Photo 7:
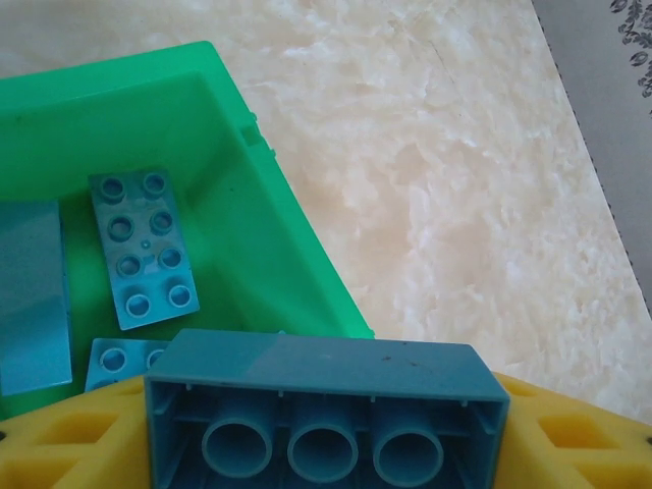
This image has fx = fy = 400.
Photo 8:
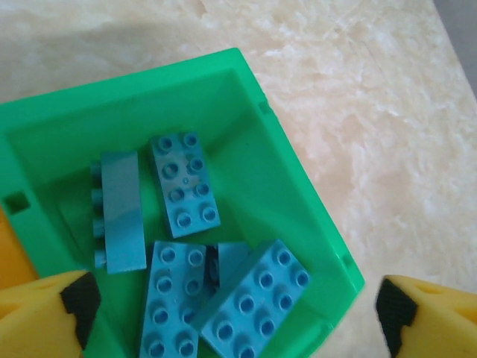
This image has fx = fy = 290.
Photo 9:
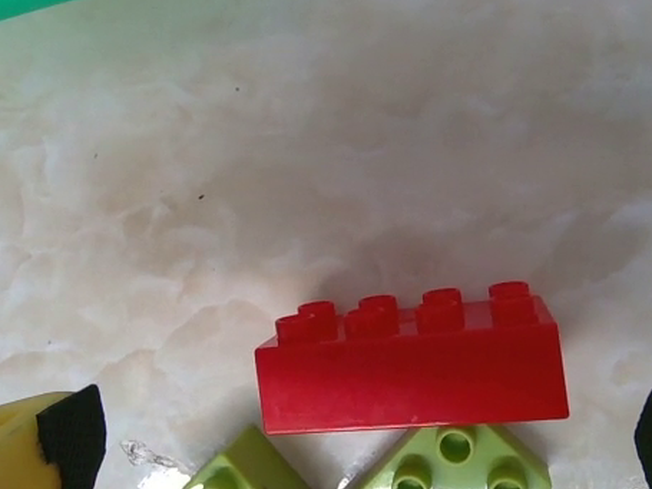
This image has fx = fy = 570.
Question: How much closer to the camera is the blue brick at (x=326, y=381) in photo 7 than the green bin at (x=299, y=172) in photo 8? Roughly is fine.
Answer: 81 mm

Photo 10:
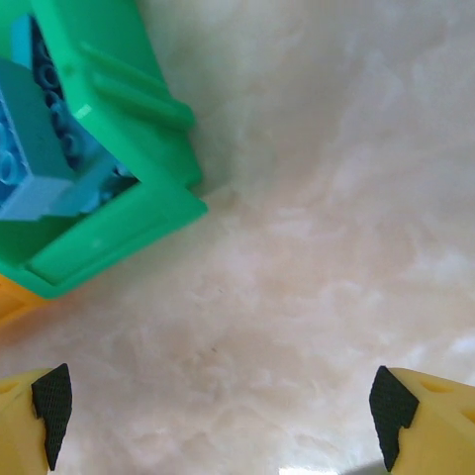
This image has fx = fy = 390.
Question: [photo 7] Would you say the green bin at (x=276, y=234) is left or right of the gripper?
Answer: Left

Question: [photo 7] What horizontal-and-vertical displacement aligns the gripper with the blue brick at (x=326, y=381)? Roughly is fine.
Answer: Right: 1 mm, up: 21 mm

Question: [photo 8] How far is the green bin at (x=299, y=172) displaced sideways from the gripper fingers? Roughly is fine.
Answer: Right: 32 mm

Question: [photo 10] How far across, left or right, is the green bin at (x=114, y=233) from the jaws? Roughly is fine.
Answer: Left: 49 mm

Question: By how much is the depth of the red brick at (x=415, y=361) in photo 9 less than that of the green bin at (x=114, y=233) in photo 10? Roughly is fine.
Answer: 70 mm

